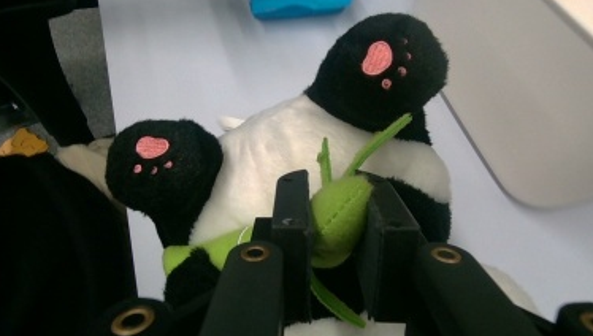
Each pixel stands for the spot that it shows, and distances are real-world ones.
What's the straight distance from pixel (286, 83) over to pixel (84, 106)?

Around 120.5 cm.

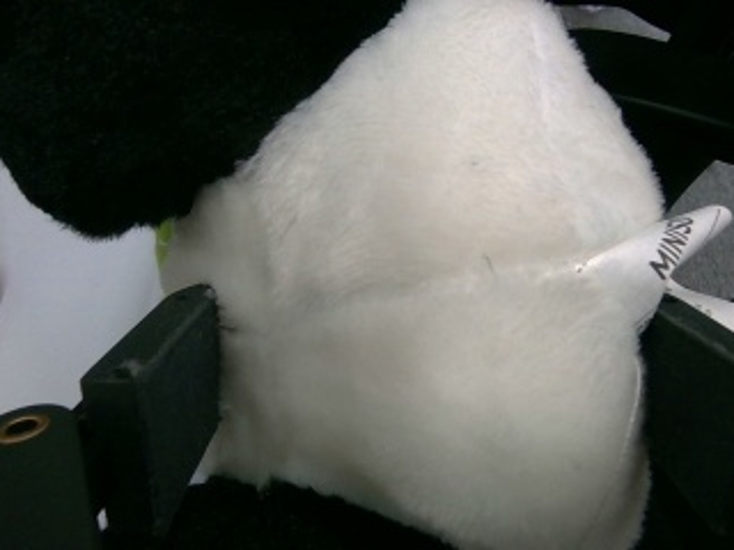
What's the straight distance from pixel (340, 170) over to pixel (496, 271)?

Around 3.8 cm.

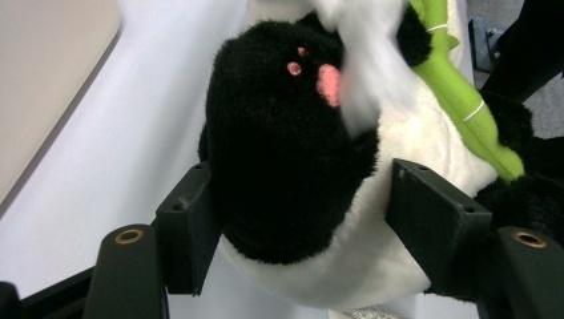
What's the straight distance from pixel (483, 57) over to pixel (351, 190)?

Around 139.2 cm.

